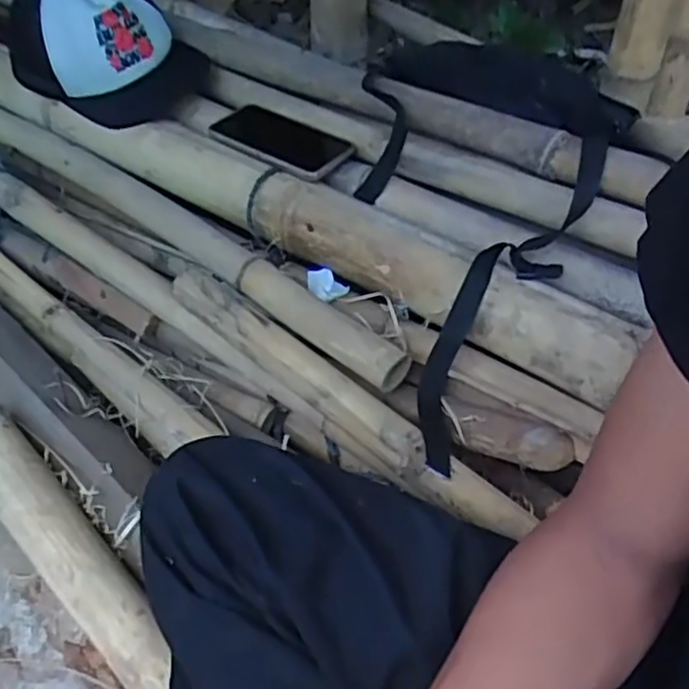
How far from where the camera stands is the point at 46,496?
552 millimetres

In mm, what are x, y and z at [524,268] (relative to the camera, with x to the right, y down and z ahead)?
(174, -74, 678)

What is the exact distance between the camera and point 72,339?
0.76 m

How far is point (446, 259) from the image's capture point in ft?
2.27

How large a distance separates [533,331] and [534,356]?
0.03 metres

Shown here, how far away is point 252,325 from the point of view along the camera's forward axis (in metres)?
0.65

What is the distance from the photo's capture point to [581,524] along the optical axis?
13.27 inches

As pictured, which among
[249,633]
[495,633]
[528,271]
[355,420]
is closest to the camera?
[495,633]

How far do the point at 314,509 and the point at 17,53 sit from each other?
2.585 ft

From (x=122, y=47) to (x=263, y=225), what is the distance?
28.9 centimetres

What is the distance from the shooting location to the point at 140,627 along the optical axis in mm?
496

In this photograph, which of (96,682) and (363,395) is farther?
(363,395)

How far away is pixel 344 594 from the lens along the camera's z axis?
418mm

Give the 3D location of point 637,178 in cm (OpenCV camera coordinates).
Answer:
(27.5, -15.5, 66.1)

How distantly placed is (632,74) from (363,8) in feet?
1.19

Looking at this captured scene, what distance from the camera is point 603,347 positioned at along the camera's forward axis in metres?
0.62

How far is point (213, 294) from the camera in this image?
0.66 metres

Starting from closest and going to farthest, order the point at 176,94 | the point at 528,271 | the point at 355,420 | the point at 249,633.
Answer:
the point at 249,633
the point at 355,420
the point at 528,271
the point at 176,94

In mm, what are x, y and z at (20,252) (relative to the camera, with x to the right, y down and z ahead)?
(-404, -114, 867)

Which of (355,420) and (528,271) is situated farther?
(528,271)

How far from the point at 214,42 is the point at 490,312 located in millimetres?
531

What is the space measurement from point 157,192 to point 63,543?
43.0 cm
